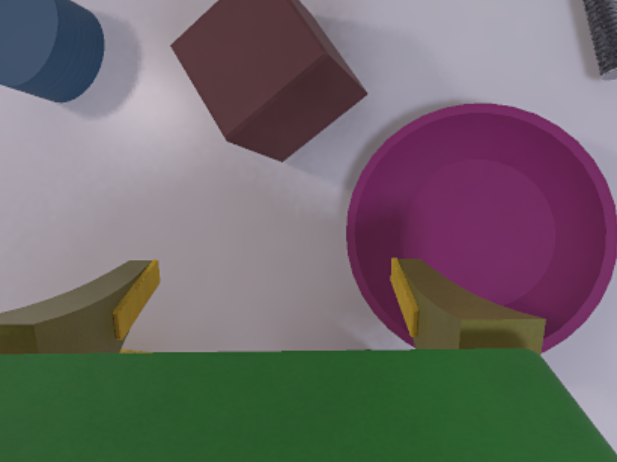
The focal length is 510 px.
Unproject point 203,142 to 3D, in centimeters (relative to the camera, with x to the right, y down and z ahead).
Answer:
(-4.3, -3.6, 21.2)

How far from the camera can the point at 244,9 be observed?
158 mm

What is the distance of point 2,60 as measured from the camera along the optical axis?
0.22 metres

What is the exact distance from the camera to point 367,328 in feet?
0.59

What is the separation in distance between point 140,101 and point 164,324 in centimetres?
9.7

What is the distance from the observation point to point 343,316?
7.26 inches

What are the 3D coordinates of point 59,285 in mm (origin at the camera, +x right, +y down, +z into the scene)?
(-113, 25, 239)

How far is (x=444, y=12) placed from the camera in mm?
174

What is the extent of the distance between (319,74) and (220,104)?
0.03 metres

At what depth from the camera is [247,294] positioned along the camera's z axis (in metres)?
0.20

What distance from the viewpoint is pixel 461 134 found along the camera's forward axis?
0.527 feet

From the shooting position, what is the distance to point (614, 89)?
0.15 metres

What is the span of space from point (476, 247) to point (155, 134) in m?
0.14

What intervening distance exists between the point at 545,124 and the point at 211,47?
0.10 metres
